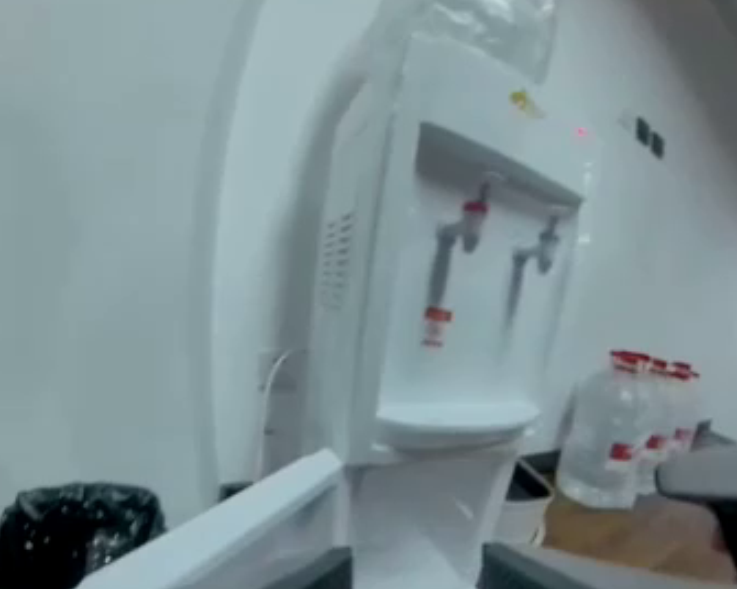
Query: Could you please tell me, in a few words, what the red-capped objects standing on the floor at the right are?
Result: Large clear plastic bottles
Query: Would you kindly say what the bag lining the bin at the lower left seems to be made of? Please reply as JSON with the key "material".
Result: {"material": "plastic"}
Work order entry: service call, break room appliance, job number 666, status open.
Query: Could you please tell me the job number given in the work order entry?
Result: The job number is 666.
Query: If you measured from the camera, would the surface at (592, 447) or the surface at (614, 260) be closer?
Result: the surface at (592, 447)
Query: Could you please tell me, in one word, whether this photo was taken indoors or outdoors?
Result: Indoors
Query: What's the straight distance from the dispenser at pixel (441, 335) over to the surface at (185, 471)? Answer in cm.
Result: approx. 42.2 cm
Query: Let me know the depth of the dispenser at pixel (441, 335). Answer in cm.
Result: approx. 36.3 cm
